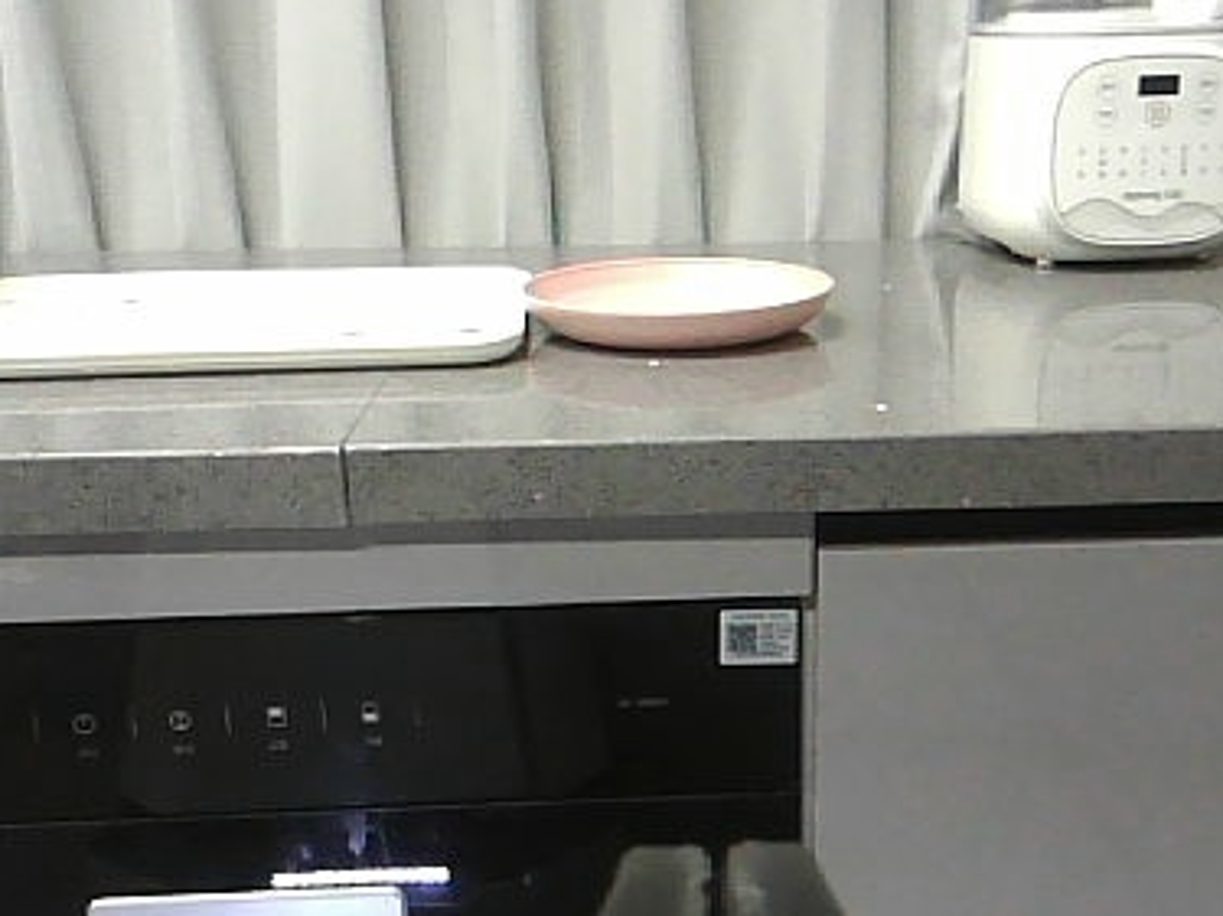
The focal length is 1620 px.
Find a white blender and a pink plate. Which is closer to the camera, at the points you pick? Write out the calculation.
White blender: pixel (1107, 122), depth ~ 115.9 cm
Pink plate: pixel (725, 317), depth ~ 93.3 cm
Comparison: 93.3 < 115.9
Closer to the camera: pink plate
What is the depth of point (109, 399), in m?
0.86
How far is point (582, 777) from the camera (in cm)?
85.2
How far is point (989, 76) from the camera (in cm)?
122.6
